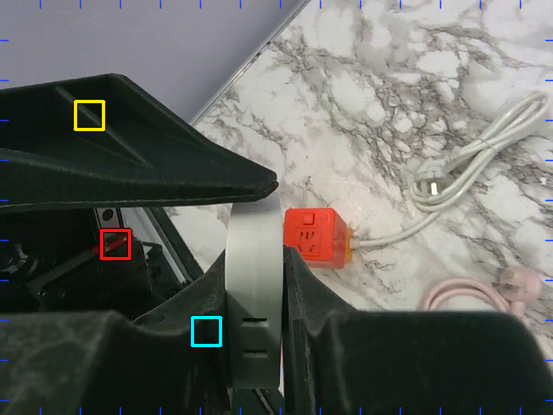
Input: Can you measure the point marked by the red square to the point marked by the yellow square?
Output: Approx. 7.6 centimeters
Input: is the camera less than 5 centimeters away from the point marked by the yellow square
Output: No
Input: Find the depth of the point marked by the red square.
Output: Approx. 16.4 centimeters
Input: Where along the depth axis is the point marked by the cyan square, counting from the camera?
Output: Approx. 7.8 centimeters
